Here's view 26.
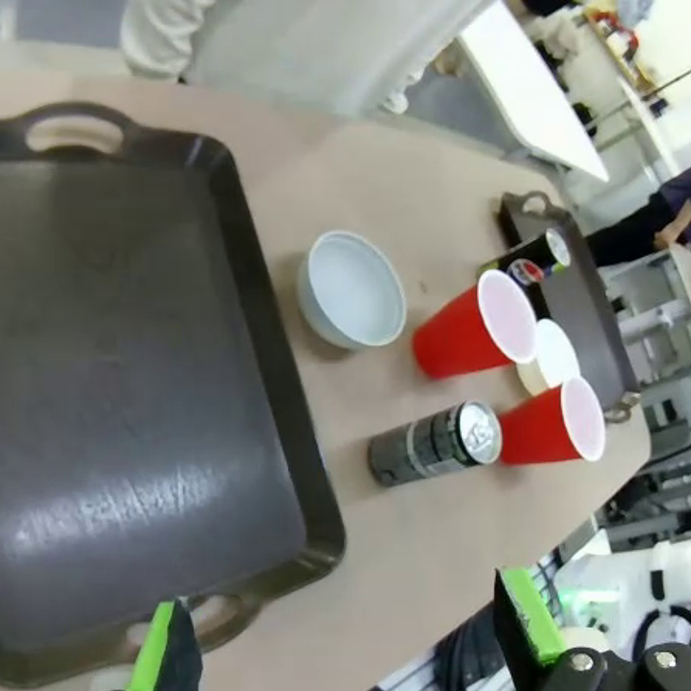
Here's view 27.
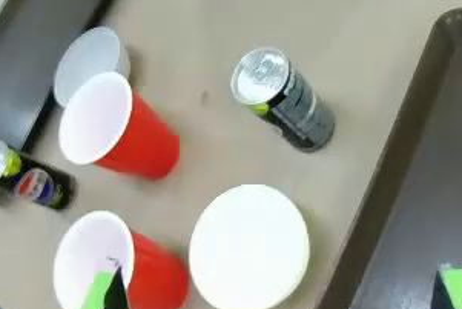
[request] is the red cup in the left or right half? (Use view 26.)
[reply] Right.
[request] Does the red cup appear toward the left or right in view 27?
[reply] Left.
